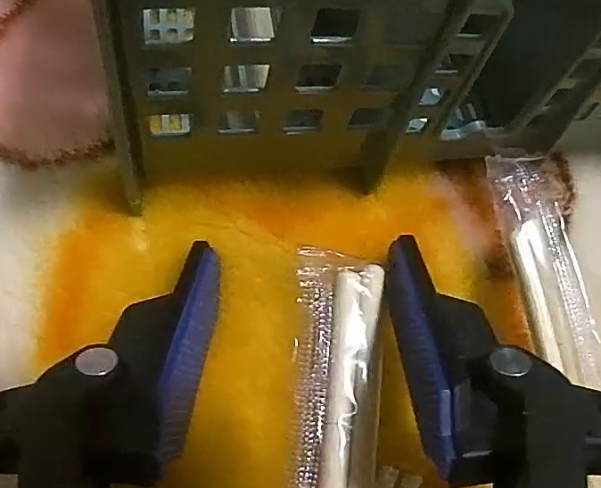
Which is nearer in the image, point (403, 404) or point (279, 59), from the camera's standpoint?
point (279, 59)

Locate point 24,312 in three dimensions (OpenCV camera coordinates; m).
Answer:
(-0.060, 0.018, 0.111)

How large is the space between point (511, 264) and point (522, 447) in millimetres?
77

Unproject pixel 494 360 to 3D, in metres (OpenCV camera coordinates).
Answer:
(0.031, 0.020, 0.083)

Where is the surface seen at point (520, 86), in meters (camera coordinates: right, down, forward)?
(0.056, -0.038, 0.127)

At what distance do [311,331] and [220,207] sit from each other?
1.42 inches

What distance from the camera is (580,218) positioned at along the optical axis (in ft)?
0.485

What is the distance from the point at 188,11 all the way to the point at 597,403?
0.093 meters

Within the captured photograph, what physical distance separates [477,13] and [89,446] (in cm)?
9.3

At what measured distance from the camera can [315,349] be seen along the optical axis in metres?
0.121

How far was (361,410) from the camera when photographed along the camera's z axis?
0.110m

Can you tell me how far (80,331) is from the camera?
112 millimetres

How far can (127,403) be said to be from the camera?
77 mm

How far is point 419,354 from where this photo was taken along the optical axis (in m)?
0.092

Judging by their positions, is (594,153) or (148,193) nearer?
(148,193)

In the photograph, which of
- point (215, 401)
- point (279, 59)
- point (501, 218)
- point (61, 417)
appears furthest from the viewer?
point (501, 218)

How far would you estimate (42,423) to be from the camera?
0.070 meters

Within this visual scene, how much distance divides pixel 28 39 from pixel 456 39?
117 mm

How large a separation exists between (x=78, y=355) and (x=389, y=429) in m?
0.067

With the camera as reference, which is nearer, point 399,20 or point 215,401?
point 399,20

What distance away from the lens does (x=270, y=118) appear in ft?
0.362

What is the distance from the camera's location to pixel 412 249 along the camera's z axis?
4.62 inches

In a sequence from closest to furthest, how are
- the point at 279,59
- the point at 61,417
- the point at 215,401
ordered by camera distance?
the point at 61,417 < the point at 279,59 < the point at 215,401
